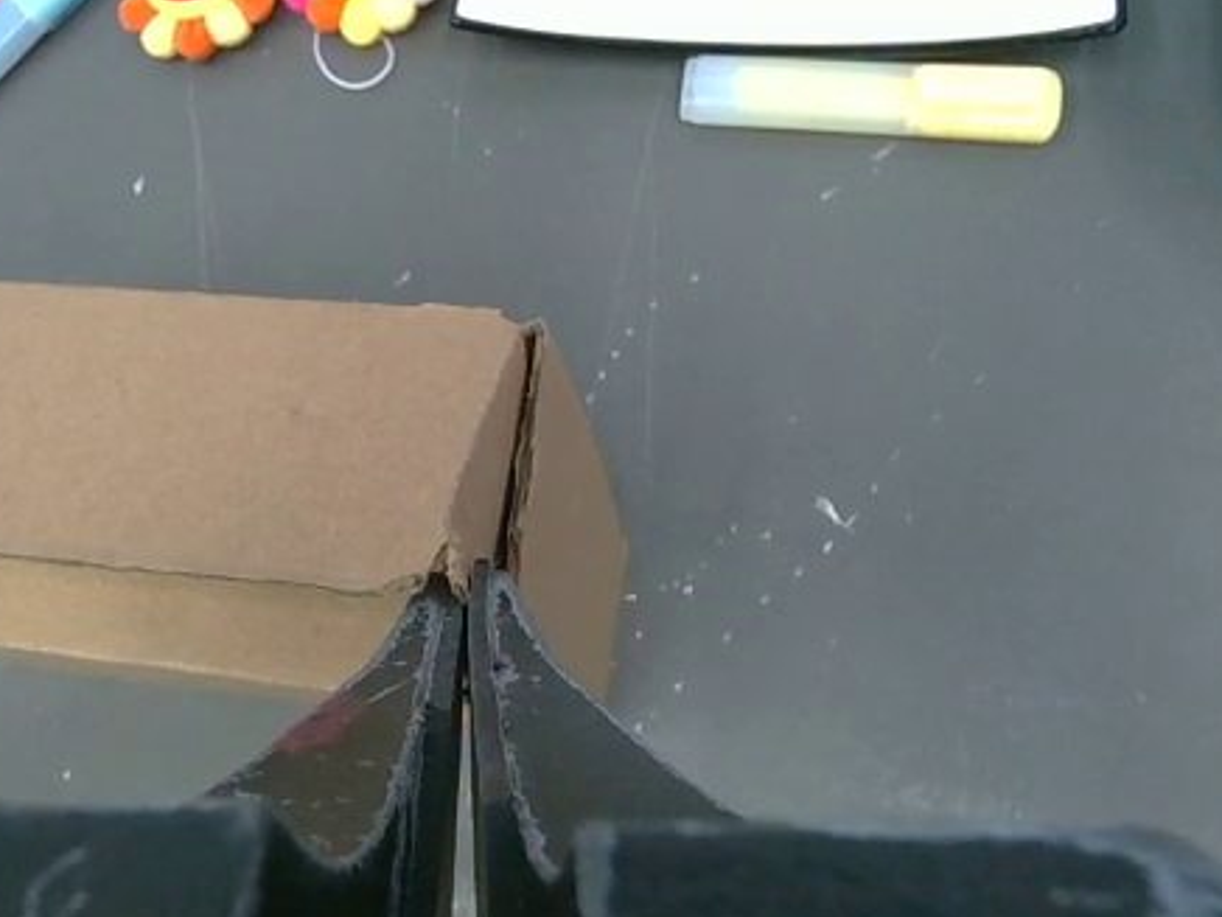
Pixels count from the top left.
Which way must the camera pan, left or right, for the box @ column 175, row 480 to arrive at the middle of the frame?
left
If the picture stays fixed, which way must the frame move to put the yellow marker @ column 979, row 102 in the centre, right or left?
right
